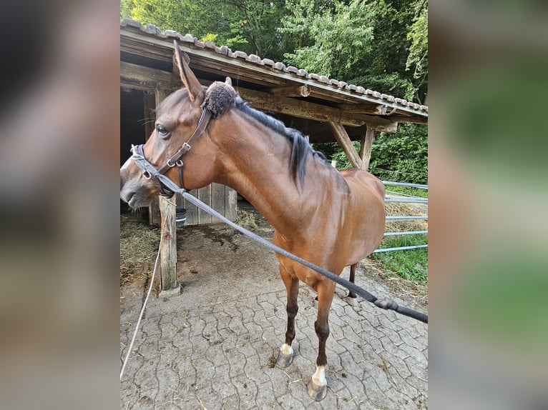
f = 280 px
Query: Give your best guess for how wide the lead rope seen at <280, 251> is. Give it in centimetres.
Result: Roughly 2.5 centimetres.
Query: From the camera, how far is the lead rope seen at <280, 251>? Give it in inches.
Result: Roughly 44.3 inches.
